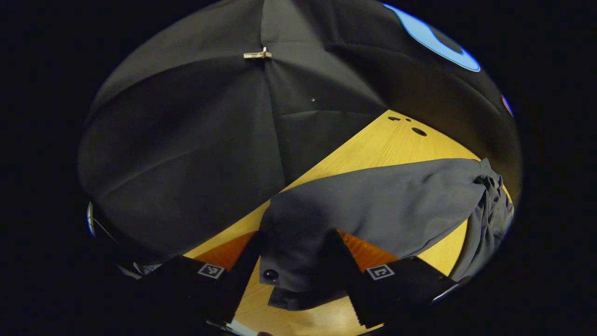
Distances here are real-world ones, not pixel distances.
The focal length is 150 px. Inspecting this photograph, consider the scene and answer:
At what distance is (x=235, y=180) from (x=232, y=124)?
21.4cm

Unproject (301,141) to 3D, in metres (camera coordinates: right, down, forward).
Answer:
(0.011, -0.128, 0.554)

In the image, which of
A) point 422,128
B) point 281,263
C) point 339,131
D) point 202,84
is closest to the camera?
point 281,263

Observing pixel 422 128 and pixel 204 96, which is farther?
pixel 422 128

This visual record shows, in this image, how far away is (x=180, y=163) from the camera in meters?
0.333

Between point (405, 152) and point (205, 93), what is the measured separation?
20.59 inches

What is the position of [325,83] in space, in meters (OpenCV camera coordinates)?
(0.093, -0.343, 0.425)

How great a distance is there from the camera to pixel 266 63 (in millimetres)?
357

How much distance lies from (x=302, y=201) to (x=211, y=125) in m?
0.366

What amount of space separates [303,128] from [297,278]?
1.673ft

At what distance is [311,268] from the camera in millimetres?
120

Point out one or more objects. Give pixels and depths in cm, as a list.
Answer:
- sleeve cuff [289,275]: 11.5 cm
- dark button [269,275]: 11.5 cm

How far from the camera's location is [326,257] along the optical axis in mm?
128

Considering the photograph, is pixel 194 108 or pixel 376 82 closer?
pixel 194 108

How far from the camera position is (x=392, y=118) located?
39.5cm

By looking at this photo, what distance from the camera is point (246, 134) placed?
0.445 metres

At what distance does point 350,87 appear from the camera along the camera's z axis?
0.427 metres

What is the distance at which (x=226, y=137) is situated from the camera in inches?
16.01
